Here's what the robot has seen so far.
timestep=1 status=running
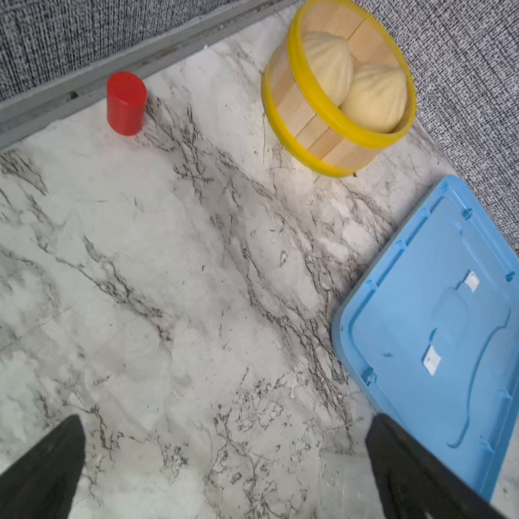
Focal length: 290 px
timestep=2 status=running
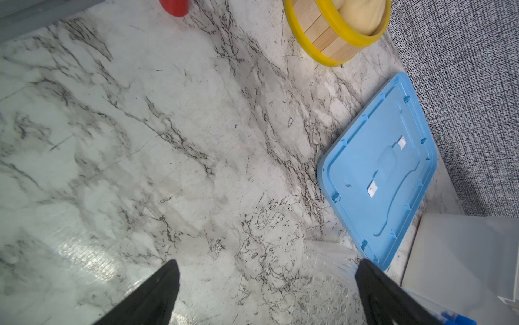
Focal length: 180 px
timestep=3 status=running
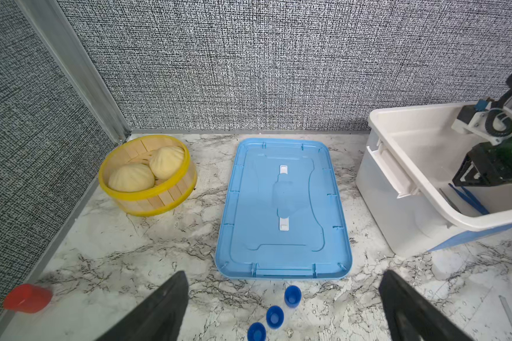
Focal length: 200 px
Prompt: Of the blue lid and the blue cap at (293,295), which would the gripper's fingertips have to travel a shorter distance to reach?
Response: blue cap

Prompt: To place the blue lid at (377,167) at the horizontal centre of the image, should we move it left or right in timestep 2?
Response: left

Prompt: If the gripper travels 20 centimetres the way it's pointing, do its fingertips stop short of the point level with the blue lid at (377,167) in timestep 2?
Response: Yes

